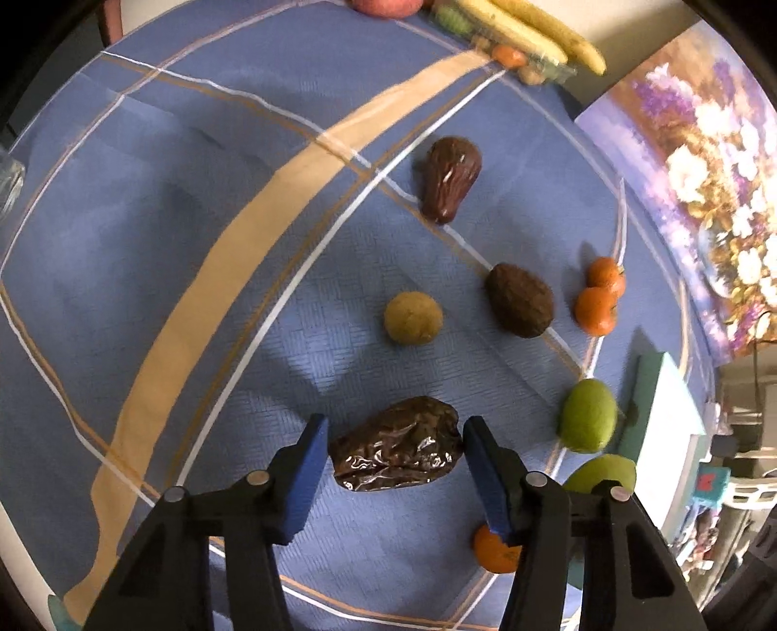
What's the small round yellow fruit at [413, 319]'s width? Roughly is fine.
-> 3 centimeters
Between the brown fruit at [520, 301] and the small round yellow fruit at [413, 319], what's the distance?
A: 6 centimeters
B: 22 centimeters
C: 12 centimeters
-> A
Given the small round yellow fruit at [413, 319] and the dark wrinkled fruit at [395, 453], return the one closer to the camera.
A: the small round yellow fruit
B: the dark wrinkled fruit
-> B
